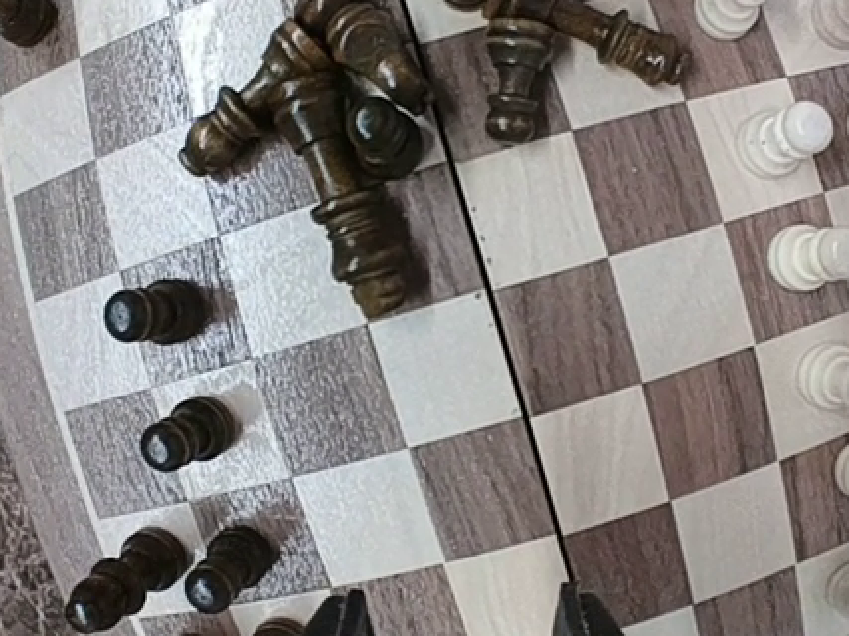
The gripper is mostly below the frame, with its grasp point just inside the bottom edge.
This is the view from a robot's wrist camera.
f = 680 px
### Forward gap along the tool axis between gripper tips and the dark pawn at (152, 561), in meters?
Estimated 0.04 meters.

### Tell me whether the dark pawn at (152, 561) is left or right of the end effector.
My answer: left.

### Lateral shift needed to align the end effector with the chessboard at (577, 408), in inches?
1 inch right, roughly.

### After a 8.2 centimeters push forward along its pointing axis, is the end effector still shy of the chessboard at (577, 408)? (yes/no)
No

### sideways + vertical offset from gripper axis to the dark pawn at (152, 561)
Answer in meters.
Go 0.08 meters to the left and 0.04 meters down.

